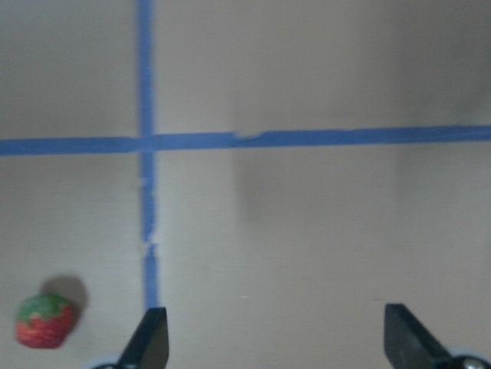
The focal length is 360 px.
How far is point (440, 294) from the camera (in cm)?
23.7
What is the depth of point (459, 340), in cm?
24.3
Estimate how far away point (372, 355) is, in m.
0.24
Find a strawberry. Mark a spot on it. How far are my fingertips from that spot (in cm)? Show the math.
Where the fingertips would meet: at (273, 314), depth ~ 16.0 cm
Strawberry: at (44, 323), depth ~ 20.7 cm
Forward = object depth - fingertip depth = 20.7 - 16.0 = 4.7 cm
Right of the fingertips ~ -13.0 cm
Down from the fingertips ~ 2.3 cm
Straight-line distance = sqrt(forward**2 + right**2 + down**2) = sqrt(4.7**2 + (-13.0)**2 + 2.3**2) = 14.0 cm
